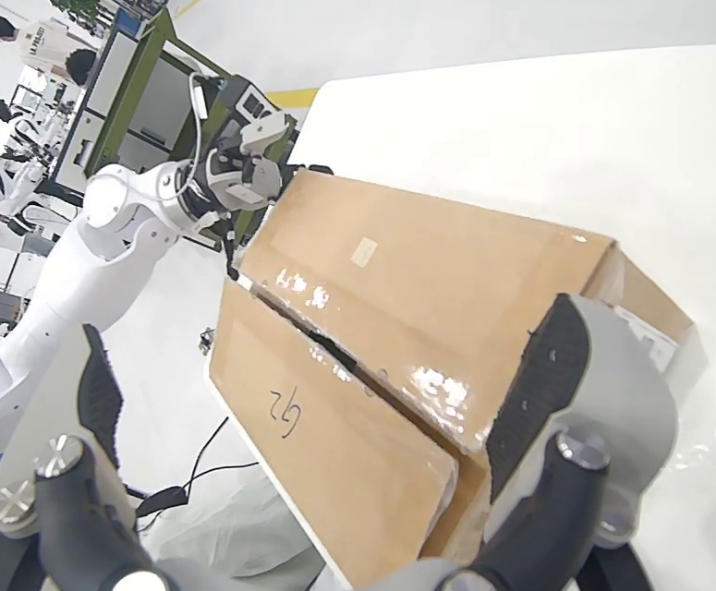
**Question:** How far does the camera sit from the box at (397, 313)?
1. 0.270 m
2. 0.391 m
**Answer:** 1.

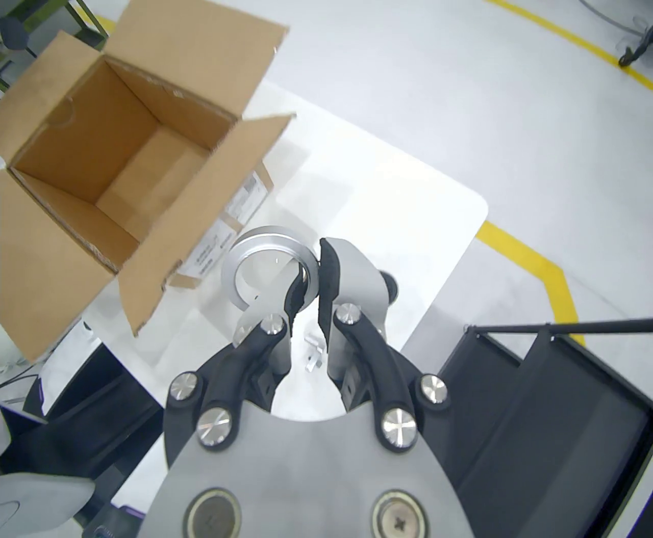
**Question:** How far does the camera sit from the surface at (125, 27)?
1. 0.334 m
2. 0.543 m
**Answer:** 1.

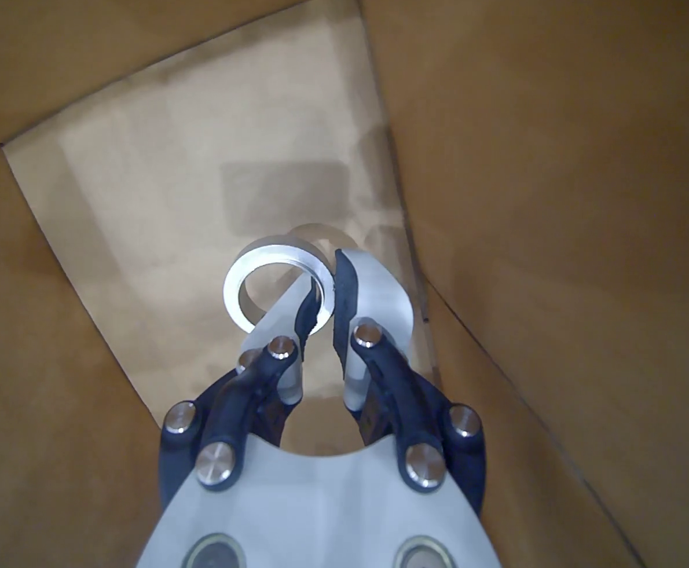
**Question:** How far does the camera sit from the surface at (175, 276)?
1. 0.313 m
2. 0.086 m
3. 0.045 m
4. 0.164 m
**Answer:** 4.

